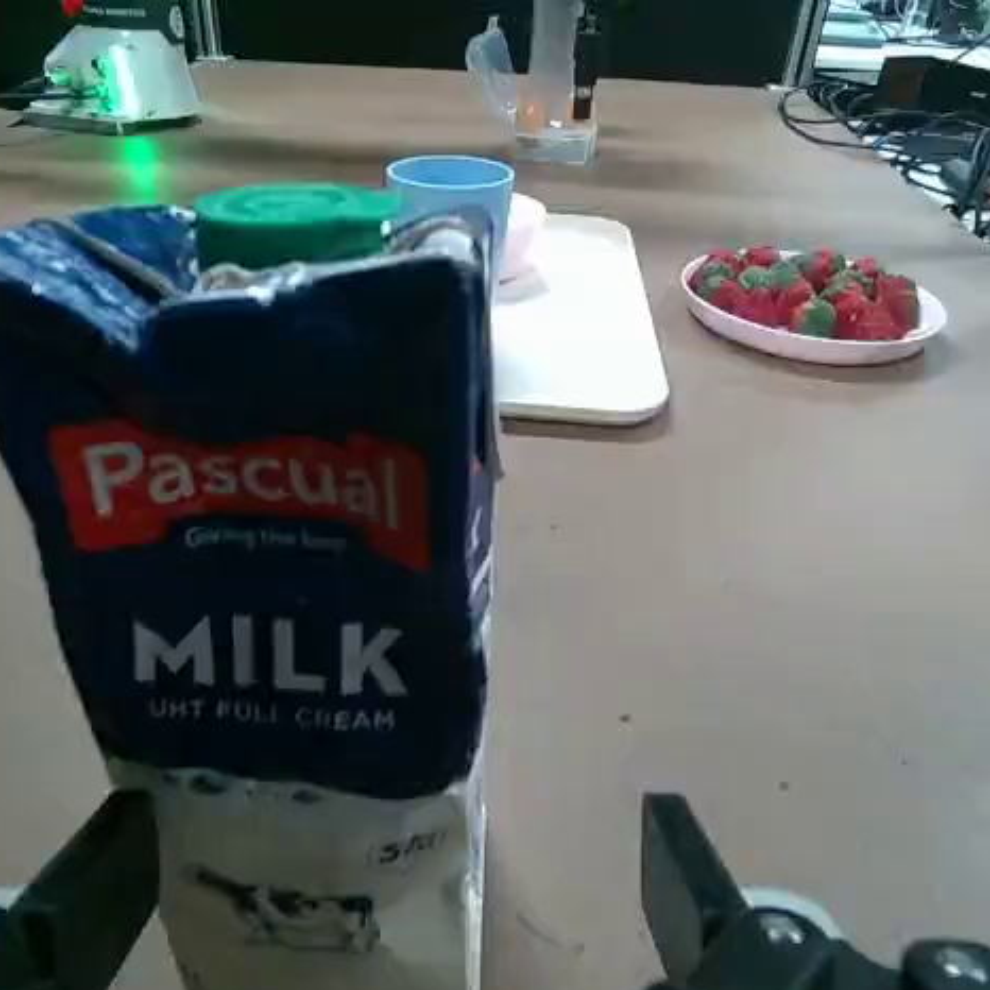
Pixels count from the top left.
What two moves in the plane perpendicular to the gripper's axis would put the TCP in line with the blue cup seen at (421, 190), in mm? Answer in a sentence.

The alignment correction needed for the blue cup seen at (421, 190) in the end effector's frame is 10 mm to the left and 203 mm up.

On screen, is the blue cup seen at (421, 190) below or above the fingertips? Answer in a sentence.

The blue cup seen at (421, 190) appears above the fingertips in the frame.

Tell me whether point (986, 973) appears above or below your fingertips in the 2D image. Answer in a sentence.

In the 2D image, point (986, 973) is below the fingertips.

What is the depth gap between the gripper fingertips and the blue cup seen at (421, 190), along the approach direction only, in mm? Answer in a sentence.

Depth-wise, along the approach, the blue cup seen at (421, 190) lies in front of the fingers by 345 mm.

